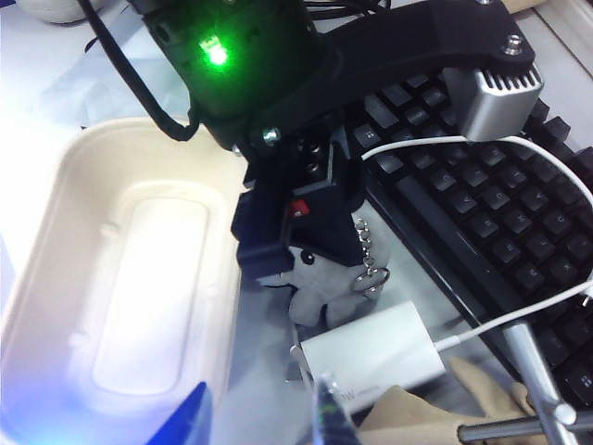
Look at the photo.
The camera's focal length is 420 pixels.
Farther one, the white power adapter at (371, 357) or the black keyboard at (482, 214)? the black keyboard
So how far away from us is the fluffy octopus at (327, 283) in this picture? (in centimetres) around 23.5 centimetres
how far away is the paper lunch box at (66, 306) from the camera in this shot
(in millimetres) around 246 millimetres
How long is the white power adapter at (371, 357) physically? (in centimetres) around 5.6 centimetres
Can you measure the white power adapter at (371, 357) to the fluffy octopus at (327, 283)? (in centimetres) around 4.5 centimetres
